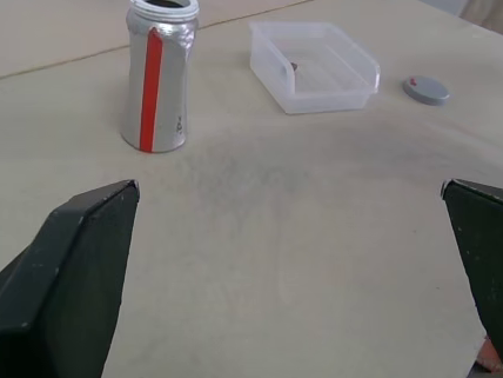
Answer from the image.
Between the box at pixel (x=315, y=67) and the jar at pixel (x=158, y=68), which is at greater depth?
box
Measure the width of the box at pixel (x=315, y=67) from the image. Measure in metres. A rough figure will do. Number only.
0.12
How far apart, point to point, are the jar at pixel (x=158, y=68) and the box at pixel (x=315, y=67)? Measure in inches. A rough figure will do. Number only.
9
